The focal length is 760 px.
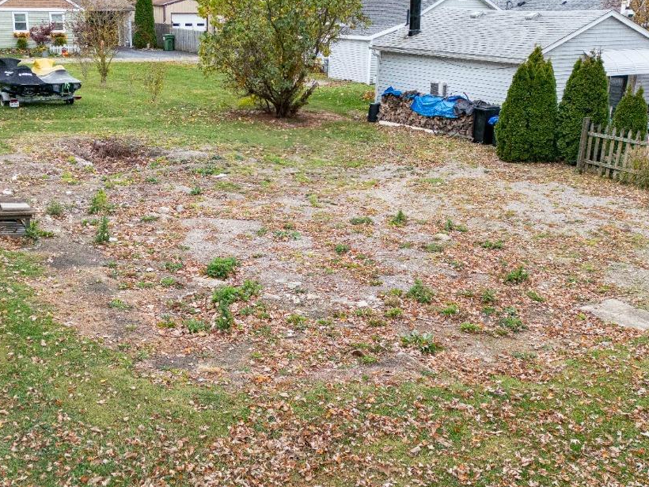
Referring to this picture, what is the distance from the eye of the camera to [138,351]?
766cm

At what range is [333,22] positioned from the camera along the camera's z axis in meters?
22.4

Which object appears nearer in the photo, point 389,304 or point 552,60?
point 389,304

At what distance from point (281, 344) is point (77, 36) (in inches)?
1236

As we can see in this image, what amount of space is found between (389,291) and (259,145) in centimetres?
1024

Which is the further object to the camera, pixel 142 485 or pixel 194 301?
pixel 194 301

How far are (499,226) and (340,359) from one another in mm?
6248

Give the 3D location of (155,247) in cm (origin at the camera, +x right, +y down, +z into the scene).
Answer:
(-249, 6, 1102)

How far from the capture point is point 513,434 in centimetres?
690

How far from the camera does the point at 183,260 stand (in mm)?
10575

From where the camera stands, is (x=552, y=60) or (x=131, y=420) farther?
(x=552, y=60)

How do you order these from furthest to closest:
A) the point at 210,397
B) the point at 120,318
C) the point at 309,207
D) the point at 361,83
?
the point at 361,83, the point at 309,207, the point at 120,318, the point at 210,397

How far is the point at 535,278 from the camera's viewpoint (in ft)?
35.7

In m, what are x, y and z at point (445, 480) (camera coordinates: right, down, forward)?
(0.95, 1.89, 6.16)

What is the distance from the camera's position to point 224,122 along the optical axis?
2228 cm

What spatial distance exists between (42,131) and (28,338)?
504 inches

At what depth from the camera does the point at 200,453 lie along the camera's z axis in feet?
20.0

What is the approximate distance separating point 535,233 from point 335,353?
20.1 feet

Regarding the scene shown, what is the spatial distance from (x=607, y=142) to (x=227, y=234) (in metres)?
9.85

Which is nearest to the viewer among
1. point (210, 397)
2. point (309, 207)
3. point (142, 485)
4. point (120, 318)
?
point (142, 485)

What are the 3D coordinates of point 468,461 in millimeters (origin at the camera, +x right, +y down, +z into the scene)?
(1173, 1805, 6432)

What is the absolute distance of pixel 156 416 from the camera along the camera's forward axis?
649 centimetres

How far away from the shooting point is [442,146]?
2096 centimetres
